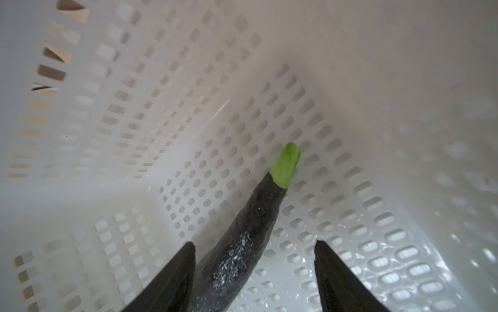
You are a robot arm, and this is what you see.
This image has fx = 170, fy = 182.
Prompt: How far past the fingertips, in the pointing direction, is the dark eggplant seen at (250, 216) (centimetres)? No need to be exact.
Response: 2 centimeters more.

